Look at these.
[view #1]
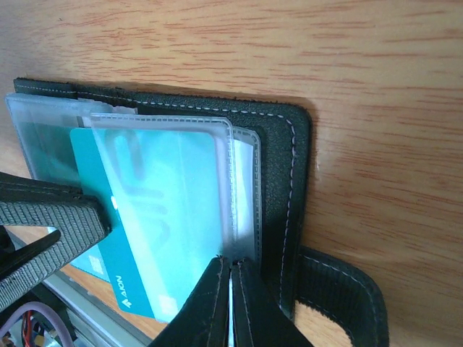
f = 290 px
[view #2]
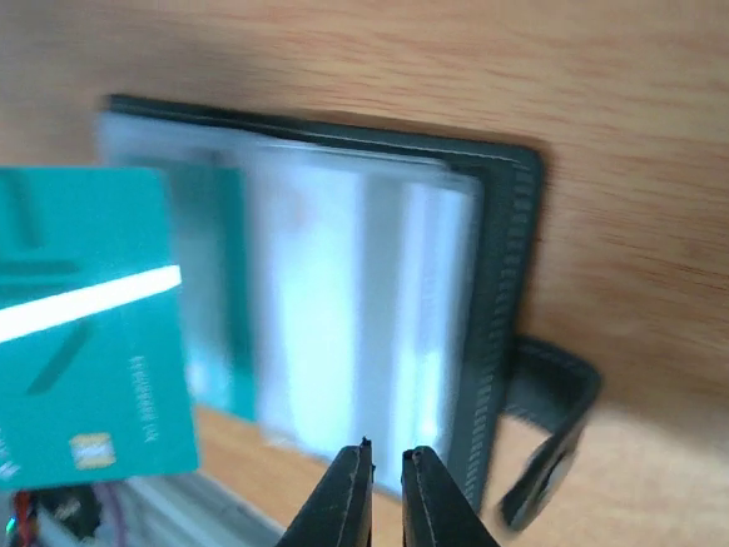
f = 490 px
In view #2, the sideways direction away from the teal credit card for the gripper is right.
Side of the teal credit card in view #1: left.
